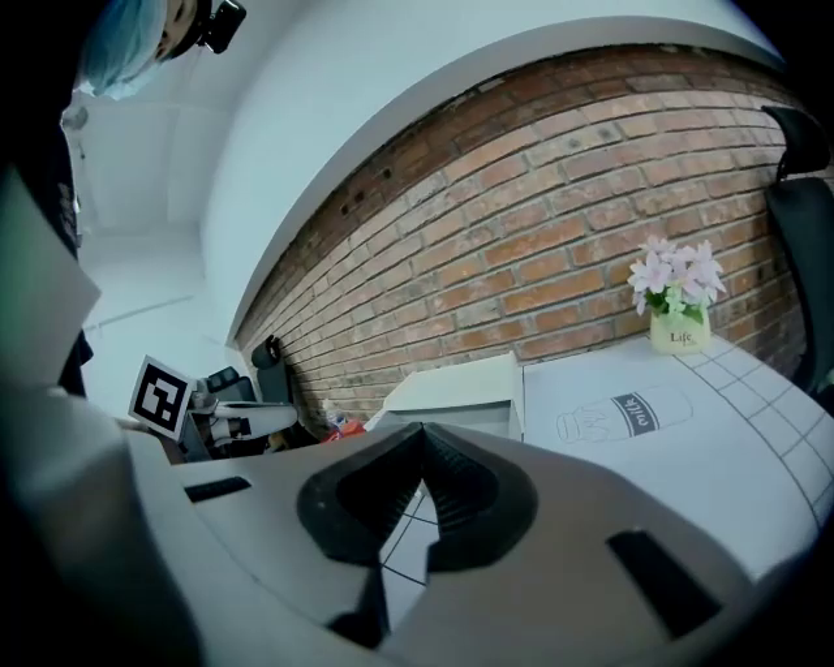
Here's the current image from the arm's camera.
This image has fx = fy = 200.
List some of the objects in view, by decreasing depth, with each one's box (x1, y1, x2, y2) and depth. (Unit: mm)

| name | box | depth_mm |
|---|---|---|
| black chair | [250, 335, 319, 448] | 1028 |
| white box | [367, 352, 525, 440] | 274 |
| red plastic bag | [322, 419, 366, 443] | 260 |

